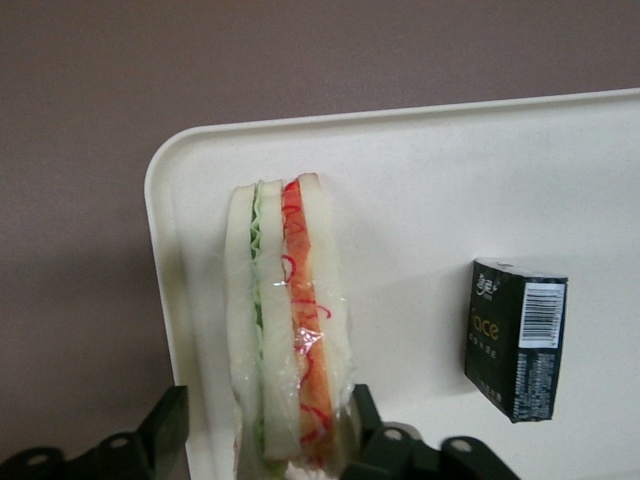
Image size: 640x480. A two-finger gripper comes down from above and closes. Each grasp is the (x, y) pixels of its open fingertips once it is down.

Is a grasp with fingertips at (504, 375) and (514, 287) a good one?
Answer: No

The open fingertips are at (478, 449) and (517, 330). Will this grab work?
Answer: No

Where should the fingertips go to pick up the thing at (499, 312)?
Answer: [[477, 405], [526, 254]]

